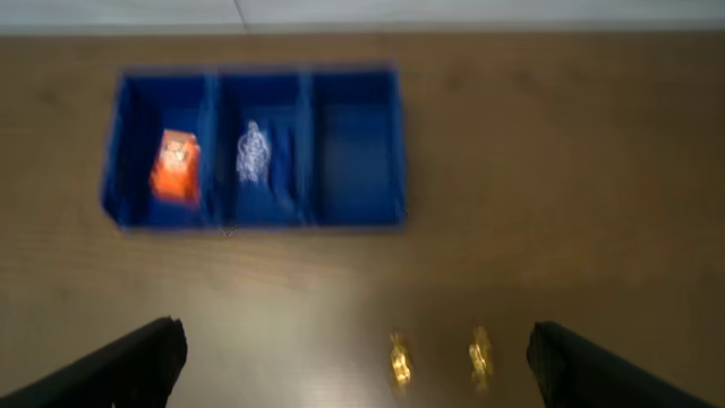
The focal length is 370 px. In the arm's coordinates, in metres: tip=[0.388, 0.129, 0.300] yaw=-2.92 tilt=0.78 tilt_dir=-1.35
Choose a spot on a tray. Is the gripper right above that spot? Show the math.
Tray: pixel (357, 215)
Going straight down, the gripper lands at: (361, 316)
Gap right in the picture ≈ -0.008 m
Gap up in the picture ≈ 0.111 m
Picture right, in the arm's axes = (cos(yaw), sin(yaw)) = (cos(-2.92), sin(-2.92)) = (-0.976, -0.220)
Picture up, in the arm's axes = (-sin(yaw), cos(yaw)) = (0.220, -0.976)
Move = gap right × picture right + gap up × picture up = -0.008 × (-0.976, -0.220) + 0.111 × (0.220, -0.976) = (0.032, -0.107) m
Target = tip + move = (0.388, 0.129) + (0.032, -0.107) = (0.420, 0.022) m
Length of the move = √(0.032² + (-0.107)²) = 0.112 m
Lined up (within 0.02 m)? 0.112 ≥ 0.02, so no
